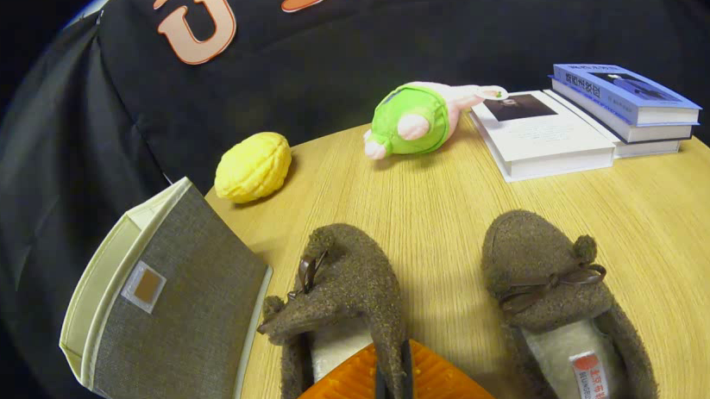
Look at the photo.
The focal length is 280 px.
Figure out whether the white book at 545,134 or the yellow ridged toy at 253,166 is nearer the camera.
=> the white book
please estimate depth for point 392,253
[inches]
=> approx. 11.5 in
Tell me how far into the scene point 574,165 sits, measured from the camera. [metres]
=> approx. 0.273 m
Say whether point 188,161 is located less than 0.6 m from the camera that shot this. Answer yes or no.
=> no
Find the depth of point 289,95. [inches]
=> approx. 28.5 in
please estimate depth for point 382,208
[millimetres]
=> approx. 360 mm
